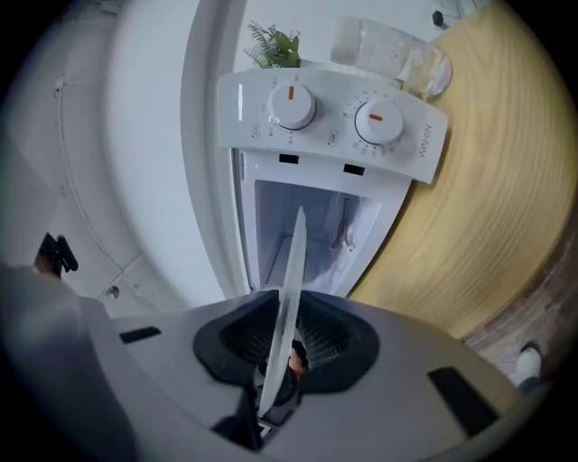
For the spot at x=225, y=226 and the spot at x=337, y=124, how much farther from the camera is the first, in cm? Round it. Just the number. -> 80
For the spot at x=220, y=197 and the control panel at x=334, y=122, how much farther from the camera is the first, in cm? Round it. Just the number. -> 68
For the spot at x=263, y=147 and the spot at x=352, y=122, how much farther from the camera is the first, in cm? Round it. Just the number. -> 3
For the spot at x=231, y=291 and the spot at x=307, y=275, how much farther from the camera is the first, in cm? Round it. Just the number. -> 96
